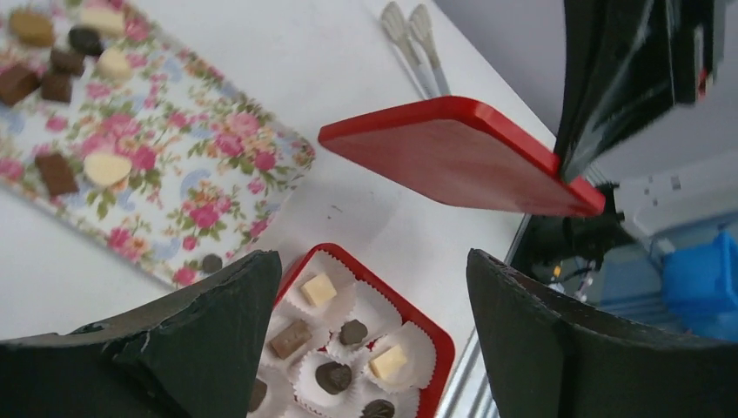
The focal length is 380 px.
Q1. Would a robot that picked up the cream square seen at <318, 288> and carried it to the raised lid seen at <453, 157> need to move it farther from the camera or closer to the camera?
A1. Closer

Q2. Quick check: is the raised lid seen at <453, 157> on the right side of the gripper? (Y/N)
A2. Y

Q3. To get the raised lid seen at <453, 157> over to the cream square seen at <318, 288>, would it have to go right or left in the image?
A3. Left

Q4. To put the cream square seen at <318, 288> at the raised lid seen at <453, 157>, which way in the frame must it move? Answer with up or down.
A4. Up

